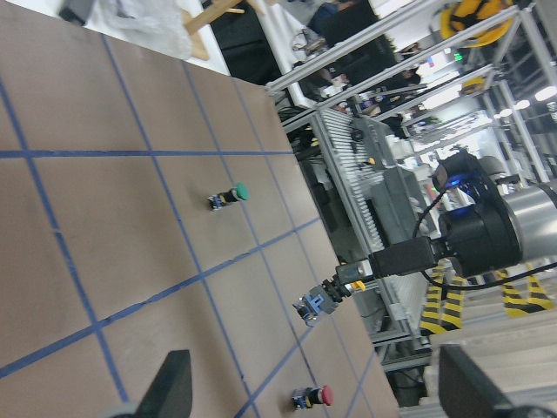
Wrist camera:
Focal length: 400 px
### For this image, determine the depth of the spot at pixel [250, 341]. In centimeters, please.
79.3 centimeters

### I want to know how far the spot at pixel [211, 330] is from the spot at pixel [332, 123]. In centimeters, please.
146.8 centimeters

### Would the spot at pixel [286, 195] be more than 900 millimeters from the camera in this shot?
yes

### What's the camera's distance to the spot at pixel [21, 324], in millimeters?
443 millimeters

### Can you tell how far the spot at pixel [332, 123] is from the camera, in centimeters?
197.5 centimeters

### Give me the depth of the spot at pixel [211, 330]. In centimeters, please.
70.6 centimeters

